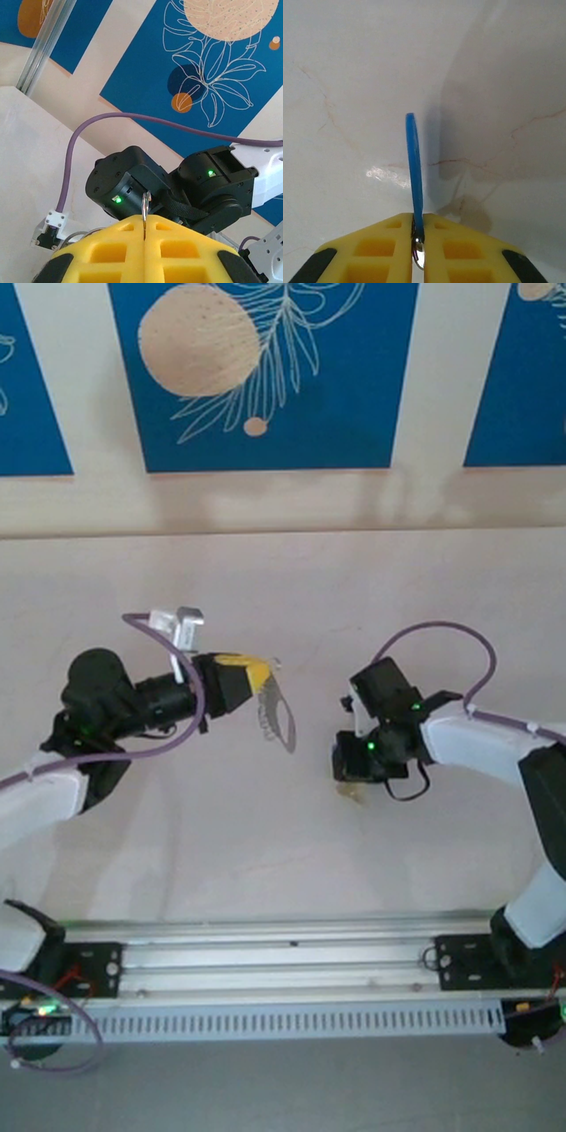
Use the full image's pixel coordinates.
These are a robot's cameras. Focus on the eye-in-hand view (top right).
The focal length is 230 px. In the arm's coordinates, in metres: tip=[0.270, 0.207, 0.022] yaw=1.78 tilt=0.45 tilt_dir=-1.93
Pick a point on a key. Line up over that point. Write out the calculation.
Key: pixel (414, 171)
Spot straight below the gripper: (428, 210)
Gap right in the picture ≈ 0.003 m
Gap up in the picture ≈ 0.027 m
Picture right, in the arm's axes = (cos(yaw), sin(yaw)) = (cos(1.78), sin(1.78)) = (-0.208, 0.978)
Picture up, in the arm's axes = (-sin(yaw), cos(yaw)) = (-0.978, -0.208)
Move = gap right × picture right + gap up × picture up = 0.003 × (-0.208, 0.978) + 0.027 × (-0.978, -0.208) = (-0.027, -0.003) m
New position = tip + move = (0.270, 0.207) + (-0.027, -0.003) = (0.243, 0.204) m
Distance to move = √((-0.027)² + (-0.003)²) = 0.027 m
Lined up before the move (within 0.02 m)? 0.027 ≥ 0.02, so no
